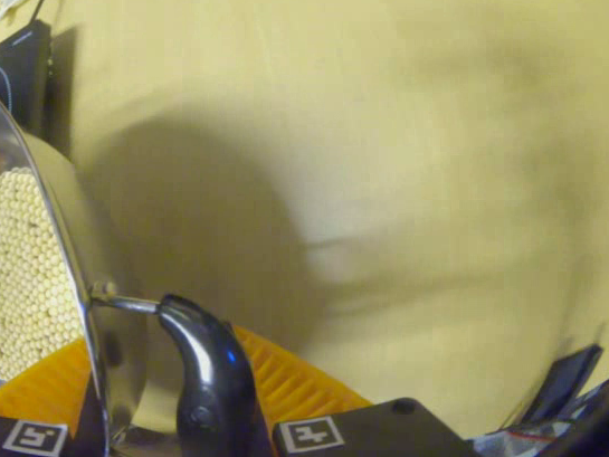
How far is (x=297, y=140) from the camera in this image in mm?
246

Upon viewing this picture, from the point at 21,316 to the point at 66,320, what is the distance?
4.5cm

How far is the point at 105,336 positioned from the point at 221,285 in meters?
0.170

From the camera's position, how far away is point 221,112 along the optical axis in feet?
0.836

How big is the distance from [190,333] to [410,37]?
0.852ft

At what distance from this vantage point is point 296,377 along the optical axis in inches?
4.39

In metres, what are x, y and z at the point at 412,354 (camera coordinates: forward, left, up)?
(0.241, -0.087, -0.102)

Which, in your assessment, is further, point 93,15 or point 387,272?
point 93,15

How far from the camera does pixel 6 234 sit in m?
0.172

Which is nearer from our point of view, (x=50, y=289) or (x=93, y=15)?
(x=50, y=289)

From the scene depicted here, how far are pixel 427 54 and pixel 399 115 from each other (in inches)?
2.40

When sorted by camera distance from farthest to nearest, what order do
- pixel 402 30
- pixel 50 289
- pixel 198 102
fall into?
1. pixel 198 102
2. pixel 402 30
3. pixel 50 289

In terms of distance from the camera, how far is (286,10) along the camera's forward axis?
0.243m

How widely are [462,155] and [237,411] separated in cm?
21.7

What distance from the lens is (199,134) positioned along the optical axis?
26.0cm

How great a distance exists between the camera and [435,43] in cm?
22.5

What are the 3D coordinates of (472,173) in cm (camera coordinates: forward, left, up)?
(22.8, -12.0, 3.6)

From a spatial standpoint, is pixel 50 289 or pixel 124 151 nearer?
pixel 50 289

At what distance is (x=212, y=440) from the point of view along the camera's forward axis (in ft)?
0.279

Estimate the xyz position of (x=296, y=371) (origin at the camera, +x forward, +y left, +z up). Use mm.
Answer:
(115, -1, -55)

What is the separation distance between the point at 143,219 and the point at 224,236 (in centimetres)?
7.5

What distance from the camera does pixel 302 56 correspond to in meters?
0.241

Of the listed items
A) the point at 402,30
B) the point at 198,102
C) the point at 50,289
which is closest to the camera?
the point at 50,289
